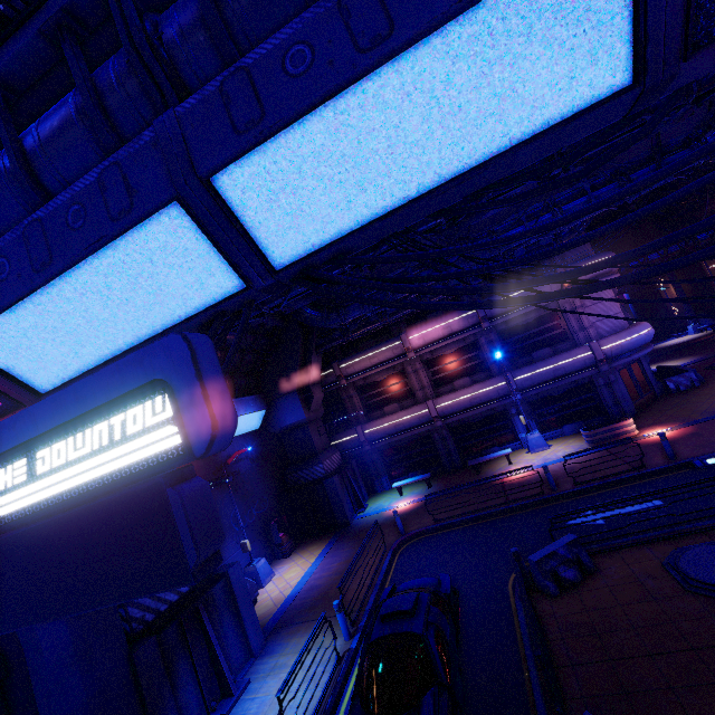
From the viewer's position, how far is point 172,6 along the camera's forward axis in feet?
14.8

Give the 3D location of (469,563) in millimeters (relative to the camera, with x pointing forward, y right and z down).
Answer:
(12258, 3850, 7067)

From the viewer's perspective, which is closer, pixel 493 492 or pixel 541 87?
pixel 541 87

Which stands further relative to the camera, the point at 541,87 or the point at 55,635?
the point at 55,635

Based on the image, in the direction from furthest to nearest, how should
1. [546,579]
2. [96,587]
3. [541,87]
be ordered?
[546,579] → [541,87] → [96,587]

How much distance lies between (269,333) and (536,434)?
16.9m

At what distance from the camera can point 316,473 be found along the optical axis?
2127 cm

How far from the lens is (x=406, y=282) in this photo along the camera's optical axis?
16.0 feet

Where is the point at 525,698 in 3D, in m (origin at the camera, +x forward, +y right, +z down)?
(6.96, 3.27, 6.65)

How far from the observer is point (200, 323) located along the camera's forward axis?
5.58 m

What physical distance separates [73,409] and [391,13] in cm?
455

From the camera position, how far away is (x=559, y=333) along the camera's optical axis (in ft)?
71.3

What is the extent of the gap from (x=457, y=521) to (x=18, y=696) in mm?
14013

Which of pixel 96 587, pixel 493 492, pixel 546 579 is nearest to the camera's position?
pixel 96 587

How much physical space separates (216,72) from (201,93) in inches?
26.4

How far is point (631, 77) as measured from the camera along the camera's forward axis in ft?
12.3

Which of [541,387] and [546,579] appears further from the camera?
[541,387]

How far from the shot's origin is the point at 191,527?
95.8 inches

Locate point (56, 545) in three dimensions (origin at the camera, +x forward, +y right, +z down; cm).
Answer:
(279, -235, 147)

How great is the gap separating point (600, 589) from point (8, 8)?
50.2ft

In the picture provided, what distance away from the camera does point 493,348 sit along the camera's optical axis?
73.9 ft

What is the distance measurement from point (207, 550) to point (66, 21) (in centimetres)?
666

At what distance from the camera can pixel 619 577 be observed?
8.86m
